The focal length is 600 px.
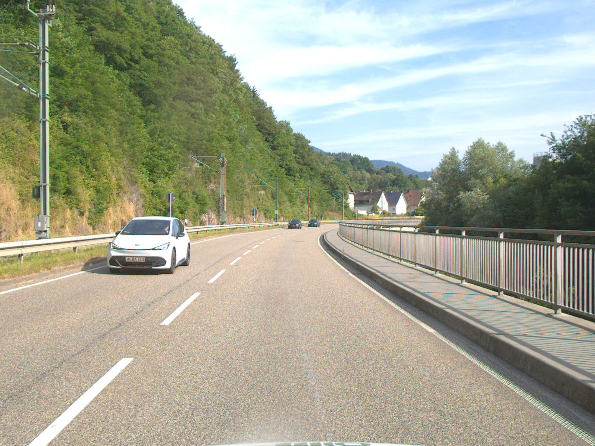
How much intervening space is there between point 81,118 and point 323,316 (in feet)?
140

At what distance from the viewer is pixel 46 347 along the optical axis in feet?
23.1

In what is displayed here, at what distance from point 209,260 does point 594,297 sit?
15.8m

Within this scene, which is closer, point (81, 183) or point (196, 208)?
point (81, 183)

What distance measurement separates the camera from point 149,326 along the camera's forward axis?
8482mm

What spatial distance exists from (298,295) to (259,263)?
28.8 feet

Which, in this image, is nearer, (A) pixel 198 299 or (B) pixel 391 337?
(B) pixel 391 337

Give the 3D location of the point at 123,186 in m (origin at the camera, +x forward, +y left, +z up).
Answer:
(52.67, 15.29, 3.10)

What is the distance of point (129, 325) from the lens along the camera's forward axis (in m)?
8.58

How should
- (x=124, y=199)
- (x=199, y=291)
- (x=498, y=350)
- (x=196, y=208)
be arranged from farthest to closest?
(x=196, y=208), (x=124, y=199), (x=199, y=291), (x=498, y=350)

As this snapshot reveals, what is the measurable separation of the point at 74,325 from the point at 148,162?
59974 millimetres

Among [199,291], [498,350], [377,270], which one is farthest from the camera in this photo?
[377,270]

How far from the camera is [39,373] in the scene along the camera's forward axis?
587 cm

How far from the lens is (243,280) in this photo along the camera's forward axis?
50.1 ft

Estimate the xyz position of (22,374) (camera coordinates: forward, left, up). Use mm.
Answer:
(5835, 2681, -1408)

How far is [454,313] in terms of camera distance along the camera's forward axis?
9.15m

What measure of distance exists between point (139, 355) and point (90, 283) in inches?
310

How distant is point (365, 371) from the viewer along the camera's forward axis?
6.22m

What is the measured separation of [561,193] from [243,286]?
50.3 metres

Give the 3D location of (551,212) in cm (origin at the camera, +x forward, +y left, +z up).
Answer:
(5856, -2465, 95)

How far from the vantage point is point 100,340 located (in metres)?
7.42

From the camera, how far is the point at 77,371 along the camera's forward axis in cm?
593

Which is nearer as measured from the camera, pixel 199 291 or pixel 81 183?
pixel 199 291
